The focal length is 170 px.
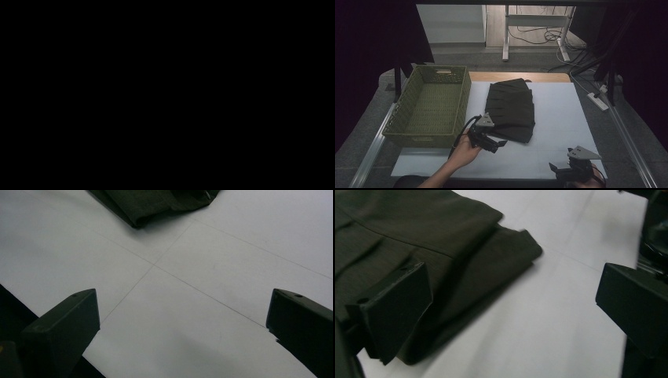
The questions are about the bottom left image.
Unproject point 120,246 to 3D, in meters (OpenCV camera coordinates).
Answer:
(-0.054, -0.044, 0.203)

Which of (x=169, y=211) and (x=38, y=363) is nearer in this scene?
(x=38, y=363)

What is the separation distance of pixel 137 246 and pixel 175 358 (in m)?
0.131

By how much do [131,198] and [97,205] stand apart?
0.237ft

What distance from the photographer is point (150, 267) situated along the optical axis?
0.189 metres

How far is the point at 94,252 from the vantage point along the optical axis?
0.199m

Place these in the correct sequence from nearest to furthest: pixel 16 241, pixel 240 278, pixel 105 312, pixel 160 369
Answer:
pixel 160 369, pixel 105 312, pixel 240 278, pixel 16 241

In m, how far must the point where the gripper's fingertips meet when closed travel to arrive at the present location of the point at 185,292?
0.062

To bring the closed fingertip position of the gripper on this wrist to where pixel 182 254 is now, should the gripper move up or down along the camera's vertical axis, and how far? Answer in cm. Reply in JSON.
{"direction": "up", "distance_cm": 4.0}

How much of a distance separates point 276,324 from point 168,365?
88mm

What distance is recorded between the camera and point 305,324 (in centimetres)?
7.2

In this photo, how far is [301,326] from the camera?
7.4 cm

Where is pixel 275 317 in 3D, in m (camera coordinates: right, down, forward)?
(0.056, 0.017, 0.087)

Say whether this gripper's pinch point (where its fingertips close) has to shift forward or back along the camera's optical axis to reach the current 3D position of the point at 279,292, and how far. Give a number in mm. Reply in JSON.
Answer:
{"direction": "back", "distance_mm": 28}

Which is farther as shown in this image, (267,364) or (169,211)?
(169,211)

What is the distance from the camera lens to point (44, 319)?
61mm

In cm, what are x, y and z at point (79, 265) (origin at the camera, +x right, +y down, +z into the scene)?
(-9.6, -2.0, 18.8)

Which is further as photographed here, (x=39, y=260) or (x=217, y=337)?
(x=39, y=260)

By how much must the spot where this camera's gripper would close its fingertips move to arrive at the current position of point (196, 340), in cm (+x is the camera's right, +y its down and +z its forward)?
(1.8, 4.3, 3.7)

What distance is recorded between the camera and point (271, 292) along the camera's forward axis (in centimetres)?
17.5

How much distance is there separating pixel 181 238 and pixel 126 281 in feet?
0.286

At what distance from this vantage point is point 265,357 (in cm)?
14.3

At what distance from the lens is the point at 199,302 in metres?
0.168

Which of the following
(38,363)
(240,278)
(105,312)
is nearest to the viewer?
(38,363)

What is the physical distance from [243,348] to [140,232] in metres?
0.171

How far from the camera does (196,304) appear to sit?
16.7cm

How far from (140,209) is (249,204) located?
166mm
